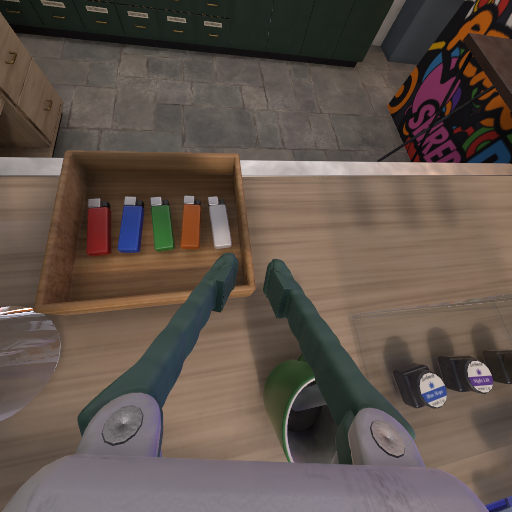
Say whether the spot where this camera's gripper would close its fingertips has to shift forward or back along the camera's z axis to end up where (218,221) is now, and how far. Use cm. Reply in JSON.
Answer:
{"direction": "forward", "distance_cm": 11.1}

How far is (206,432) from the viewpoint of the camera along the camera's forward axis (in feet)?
0.74

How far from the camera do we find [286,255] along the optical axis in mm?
308

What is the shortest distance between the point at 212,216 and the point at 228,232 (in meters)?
0.03

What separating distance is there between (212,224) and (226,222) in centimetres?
1.9

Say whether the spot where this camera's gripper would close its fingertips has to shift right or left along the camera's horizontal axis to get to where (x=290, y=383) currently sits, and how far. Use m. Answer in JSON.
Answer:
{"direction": "right", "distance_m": 0.034}

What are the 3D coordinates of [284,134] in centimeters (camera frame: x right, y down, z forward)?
(25.2, -107.3, 184.5)

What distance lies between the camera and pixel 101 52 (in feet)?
6.03

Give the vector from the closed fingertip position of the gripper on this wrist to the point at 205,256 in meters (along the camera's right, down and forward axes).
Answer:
(-0.064, -0.014, 0.105)

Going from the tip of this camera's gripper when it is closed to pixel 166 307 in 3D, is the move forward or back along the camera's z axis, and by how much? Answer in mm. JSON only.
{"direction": "forward", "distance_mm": 85}

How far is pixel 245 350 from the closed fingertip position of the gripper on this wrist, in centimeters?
13.1

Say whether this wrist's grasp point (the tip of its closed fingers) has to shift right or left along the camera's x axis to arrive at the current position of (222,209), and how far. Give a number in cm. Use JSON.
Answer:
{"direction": "left", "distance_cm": 4.3}

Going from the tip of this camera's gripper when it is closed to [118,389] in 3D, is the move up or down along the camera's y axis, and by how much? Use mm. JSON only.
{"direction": "down", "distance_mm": 27}

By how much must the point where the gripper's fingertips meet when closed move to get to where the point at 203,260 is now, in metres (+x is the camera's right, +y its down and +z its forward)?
(-0.066, -0.009, 0.103)

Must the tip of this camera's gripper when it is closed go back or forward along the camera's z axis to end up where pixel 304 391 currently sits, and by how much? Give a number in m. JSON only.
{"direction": "forward", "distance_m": 0.033}

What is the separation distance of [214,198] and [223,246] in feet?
0.24

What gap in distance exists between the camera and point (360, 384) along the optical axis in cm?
8.2

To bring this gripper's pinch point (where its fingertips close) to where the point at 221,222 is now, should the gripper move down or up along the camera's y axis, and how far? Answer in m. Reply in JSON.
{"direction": "up", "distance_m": 0.061}

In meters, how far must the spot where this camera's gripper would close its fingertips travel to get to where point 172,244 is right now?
0.14

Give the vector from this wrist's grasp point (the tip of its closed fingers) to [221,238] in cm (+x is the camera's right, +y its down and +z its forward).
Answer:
(-4.2, -3.9, 10.4)
